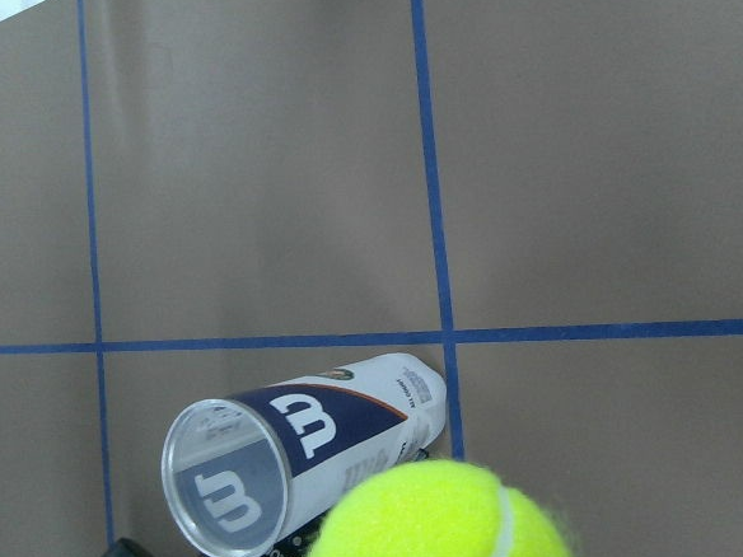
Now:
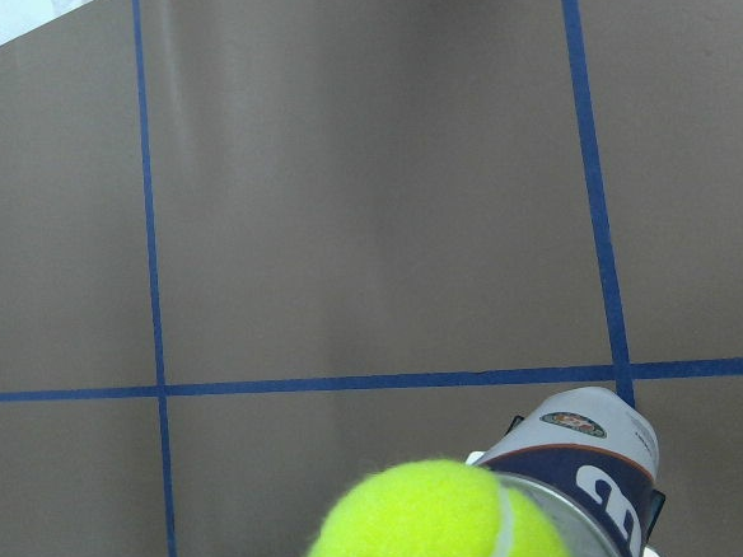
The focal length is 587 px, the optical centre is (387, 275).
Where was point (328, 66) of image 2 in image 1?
[234, 70]
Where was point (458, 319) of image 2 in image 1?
[328, 291]
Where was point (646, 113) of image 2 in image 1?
[473, 123]
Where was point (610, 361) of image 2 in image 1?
[439, 328]
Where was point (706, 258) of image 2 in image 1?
[511, 245]
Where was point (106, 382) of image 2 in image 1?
[54, 339]
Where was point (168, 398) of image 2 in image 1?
[104, 354]
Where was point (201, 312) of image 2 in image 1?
[131, 280]
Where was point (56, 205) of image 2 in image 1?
[14, 183]
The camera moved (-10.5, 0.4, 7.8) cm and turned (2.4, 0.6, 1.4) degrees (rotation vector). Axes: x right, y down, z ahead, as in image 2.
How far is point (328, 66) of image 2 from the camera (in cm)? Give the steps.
Same point in image 1: (234, 70)
Lens distortion: small
Corrected for the turn = (234, 70) rotated by (-2.4, -0.6, -1.4) degrees = (225, 100)
Shift in x = 225 − 328 = -103 px
Pixels from centre = 225 − 387 = -162 px
Depth = (focal length × move right − pixels from centre × move ahead) ÷ shift = (587 × (-10.5) − (-162) × 7.8) ÷ (-103) = (-6163.5 − (-1263.6)) ÷ (-103) = -4899.9 ÷ (-103) = 47.6 cm
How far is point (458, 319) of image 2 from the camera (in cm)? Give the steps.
Same point in image 1: (328, 291)
Lens distortion: small
Corrected for the turn = (328, 291) rotated by (-2.4, -0.6, -1.4) degrees = (322, 317)
Shift in x = 322 − 458 = -136 px
Pixels from centre = 322 − 387 = -65 px
Depth = (focal length × move right − pixels from centre × move ahead) ÷ shift = (587 × (-10.5) − (-65) × 7.8) ÷ (-136) = (-6163.5 − (-507)) ÷ (-136) = -5656.5 ÷ (-136) = 41.6 cm
